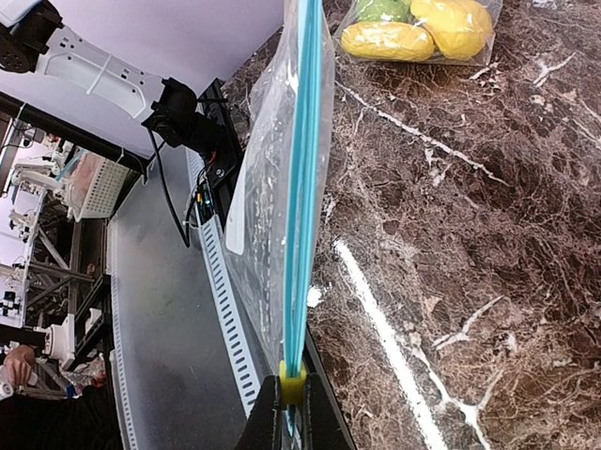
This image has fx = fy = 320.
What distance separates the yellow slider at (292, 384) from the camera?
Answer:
approx. 8.9 cm
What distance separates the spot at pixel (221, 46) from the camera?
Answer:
approx. 60.7 cm
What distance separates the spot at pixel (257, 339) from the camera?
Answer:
approx. 36.3 cm
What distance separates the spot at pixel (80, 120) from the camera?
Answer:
approx. 60.6 cm
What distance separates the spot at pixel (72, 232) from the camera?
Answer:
approx. 335.0 cm
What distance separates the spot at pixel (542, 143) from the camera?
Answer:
approx. 22.3 cm
